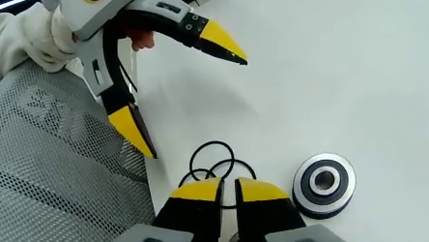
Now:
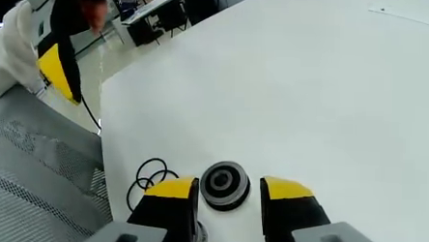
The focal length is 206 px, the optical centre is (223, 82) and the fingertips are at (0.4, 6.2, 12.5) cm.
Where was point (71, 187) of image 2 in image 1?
[100, 167]
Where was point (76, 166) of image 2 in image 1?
[108, 142]
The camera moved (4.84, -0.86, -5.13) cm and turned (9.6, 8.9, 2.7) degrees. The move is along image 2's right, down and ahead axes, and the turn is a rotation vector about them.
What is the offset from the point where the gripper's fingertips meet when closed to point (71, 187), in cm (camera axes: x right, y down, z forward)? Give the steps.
Same point in image 1: (100, 167)
Lens distortion: too large to triangulate
Depth ≈ 19.9 cm
Right of the camera ≈ -21.2 cm
Down from the camera ≈ 14.6 cm
Offset = (right, down, depth) - fingertips = (-21.2, 14.6, 19.9) - (0.4, 6.2, 12.5) = (-21.6, 8.4, 7.4) cm
Between the fingers? no
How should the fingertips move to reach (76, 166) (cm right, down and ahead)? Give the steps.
Same point in image 1: (108, 142)
Lens distortion: too large to triangulate
Depth ≈ 23.5 cm
Right of the camera ≈ -22.3 cm
Down from the camera ≈ 12.9 cm
Offset = (right, down, depth) - fingertips = (-22.3, 12.9, 23.5) - (0.4, 6.2, 12.5) = (-22.7, 6.7, 11.0) cm
Between the fingers? no
